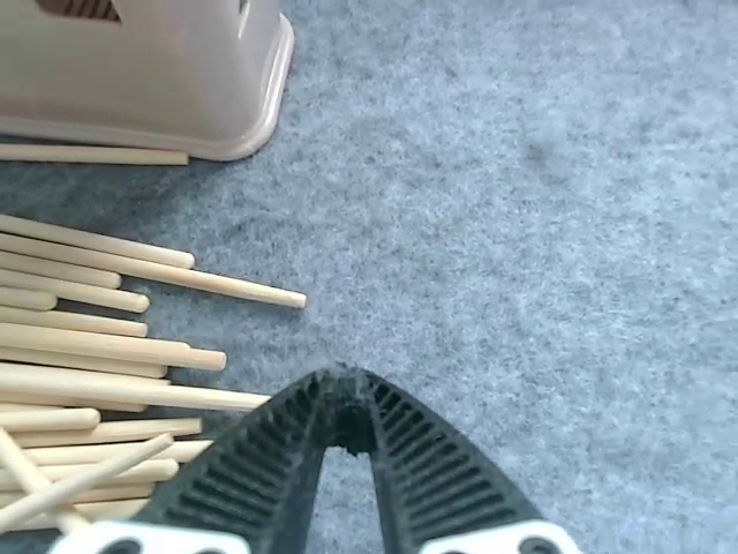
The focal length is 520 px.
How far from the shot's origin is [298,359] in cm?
16.2

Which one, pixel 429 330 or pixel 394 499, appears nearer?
pixel 394 499

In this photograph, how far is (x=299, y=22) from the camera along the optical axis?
21.3 cm

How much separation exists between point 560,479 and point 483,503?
84mm

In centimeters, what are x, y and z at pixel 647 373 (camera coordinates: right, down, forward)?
(8.4, 3.0, 16.5)

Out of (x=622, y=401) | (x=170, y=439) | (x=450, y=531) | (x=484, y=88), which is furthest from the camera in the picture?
(x=484, y=88)

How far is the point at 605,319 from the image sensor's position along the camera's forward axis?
0.171 meters

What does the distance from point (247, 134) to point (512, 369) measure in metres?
0.121

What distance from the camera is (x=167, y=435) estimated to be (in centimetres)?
13.7

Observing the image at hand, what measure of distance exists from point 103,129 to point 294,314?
94 millimetres

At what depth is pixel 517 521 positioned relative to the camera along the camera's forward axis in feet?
0.253

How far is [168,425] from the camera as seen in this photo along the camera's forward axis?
0.151 metres

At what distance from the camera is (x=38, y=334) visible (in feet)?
0.506

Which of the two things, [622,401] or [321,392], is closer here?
[321,392]

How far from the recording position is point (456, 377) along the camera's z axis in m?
0.162

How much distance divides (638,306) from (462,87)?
0.104 metres

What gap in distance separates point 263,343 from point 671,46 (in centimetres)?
20.2

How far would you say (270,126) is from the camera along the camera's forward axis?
0.189 meters

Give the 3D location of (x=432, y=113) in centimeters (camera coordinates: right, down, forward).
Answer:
(1.9, -6.3, 19.9)

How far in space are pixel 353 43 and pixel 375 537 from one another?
0.179 metres

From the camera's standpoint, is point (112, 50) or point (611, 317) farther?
point (611, 317)

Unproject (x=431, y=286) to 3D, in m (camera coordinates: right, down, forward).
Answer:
(0.016, 0.003, 0.173)

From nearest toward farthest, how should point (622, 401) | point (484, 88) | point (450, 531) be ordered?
1. point (450, 531)
2. point (622, 401)
3. point (484, 88)
